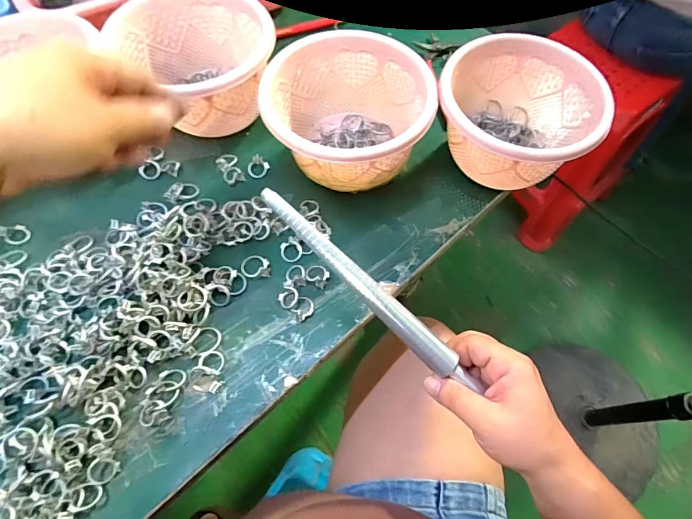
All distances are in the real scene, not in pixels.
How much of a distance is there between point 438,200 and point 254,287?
195 millimetres

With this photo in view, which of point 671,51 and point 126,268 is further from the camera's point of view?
point 671,51

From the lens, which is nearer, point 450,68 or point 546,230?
point 450,68

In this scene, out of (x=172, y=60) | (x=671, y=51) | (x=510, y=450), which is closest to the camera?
(x=510, y=450)

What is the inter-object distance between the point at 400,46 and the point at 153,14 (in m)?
0.25

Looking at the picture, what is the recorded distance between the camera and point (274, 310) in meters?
0.35

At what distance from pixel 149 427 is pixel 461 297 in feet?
3.06

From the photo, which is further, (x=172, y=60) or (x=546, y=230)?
(x=546, y=230)

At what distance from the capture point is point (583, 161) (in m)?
0.87

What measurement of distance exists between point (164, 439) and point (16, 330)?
15.6 cm

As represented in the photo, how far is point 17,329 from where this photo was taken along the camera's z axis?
346 millimetres

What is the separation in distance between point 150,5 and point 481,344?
1.444 ft

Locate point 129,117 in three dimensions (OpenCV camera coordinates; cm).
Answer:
(-11.6, -7.7, 22.7)

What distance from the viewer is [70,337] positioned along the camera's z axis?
34.2 cm

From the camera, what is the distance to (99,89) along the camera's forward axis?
9.02 inches

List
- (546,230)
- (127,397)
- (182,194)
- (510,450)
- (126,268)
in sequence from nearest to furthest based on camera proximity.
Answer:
(510,450)
(127,397)
(126,268)
(182,194)
(546,230)

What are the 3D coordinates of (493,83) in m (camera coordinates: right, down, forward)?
(0.154, -0.183, 0.397)

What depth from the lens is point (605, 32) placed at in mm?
793

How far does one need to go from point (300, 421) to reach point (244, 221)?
2.366 feet

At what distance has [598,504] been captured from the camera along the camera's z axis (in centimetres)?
24.1

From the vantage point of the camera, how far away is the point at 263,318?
13.61 inches

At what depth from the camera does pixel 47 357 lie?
1.082ft

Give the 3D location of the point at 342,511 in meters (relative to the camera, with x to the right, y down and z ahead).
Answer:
(-0.001, 0.193, 0.304)
